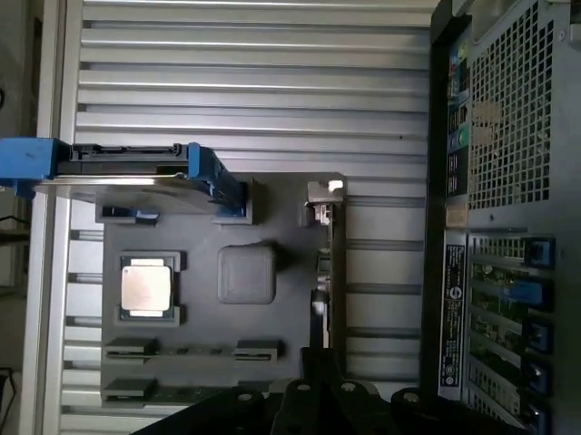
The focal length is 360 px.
The distance from the camera to the ribbed aluminium worktop near (254, 90) exceeds that to the surface at (468, 71) by 0.063 meters.
The z-distance from the camera to the grey fixture tray near (204, 321) is 0.317 meters.
The surface at (376, 64) lies at roughly 0.328 meters from the camera.
